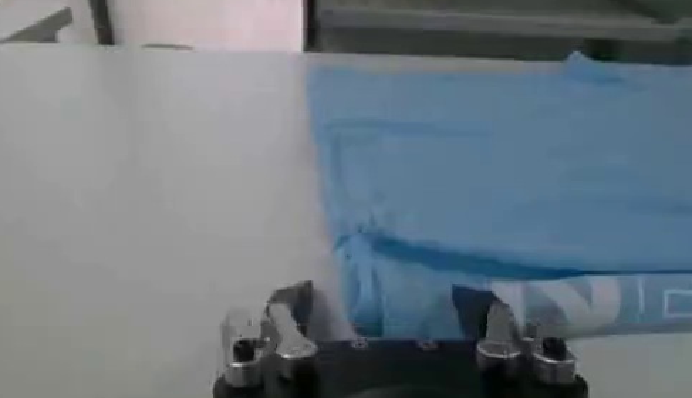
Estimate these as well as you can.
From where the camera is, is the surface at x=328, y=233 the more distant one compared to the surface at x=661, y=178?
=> no
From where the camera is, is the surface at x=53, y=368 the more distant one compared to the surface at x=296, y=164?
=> no
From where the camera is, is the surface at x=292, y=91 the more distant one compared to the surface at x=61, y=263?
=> yes
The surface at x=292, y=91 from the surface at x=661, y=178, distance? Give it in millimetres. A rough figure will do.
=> 326
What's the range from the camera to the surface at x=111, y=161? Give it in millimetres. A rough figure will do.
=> 332
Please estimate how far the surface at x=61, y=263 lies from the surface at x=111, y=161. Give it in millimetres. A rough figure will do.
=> 107
